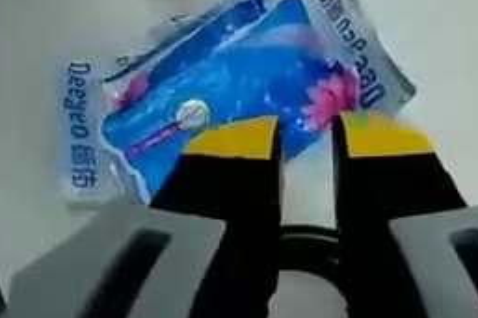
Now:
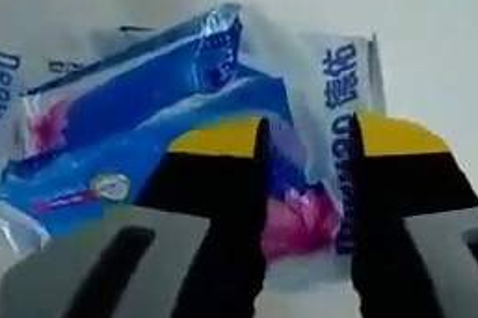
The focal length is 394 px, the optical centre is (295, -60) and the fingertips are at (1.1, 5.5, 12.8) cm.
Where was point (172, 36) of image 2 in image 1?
[213, 11]
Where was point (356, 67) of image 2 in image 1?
out of view
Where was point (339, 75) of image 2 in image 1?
[330, 3]
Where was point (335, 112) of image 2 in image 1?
[335, 20]
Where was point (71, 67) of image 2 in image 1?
[135, 58]
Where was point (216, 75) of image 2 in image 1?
[251, 17]
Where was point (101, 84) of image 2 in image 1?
[168, 54]
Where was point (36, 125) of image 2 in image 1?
[119, 98]
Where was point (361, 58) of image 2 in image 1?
out of view
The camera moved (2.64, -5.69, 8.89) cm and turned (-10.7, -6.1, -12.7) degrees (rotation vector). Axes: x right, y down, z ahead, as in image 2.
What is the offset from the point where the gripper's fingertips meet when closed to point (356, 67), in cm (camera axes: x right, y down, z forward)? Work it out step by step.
Same point in image 1: out of view, so can't triangulate
Depth ≈ 15.6 cm
Right of the camera ≈ 2.5 cm
Down from the camera ≈ 5.3 cm
Offset = (right, down, depth) - fingertips = (2.5, 5.3, 15.6) - (1.1, 5.5, 12.8) = (1.4, -0.2, 2.8) cm
Between the fingers? no
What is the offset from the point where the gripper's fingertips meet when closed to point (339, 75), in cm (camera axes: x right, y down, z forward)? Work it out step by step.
Same point in image 1: (330, 3)
Lens distortion: small
Corrected for the turn = (330, 3) rotated by (10.7, 6.1, 12.7) degrees = (365, -59)
Parallax in y = -59 - 75 = -134 px
Pixels from centre = -59 - (-60) = 1 px
Depth = (focal length · move down - pixels from centre · move ahead) / parallax = (394 · (-5.69) - 1 · 8.89) / (-134) = (-2241.86 - 8.89) / (-134) = -2250.75 / (-134) = 16.8 cm
Right of the camera ≈ 1.9 cm
Down from the camera ≈ 6.0 cm
Offset = (right, down, depth) - fingertips = (1.9, 6.0, 16.8) - (1.1, 5.5, 12.8) = (0.8, 0.5, 4.0) cm
Between the fingers? no
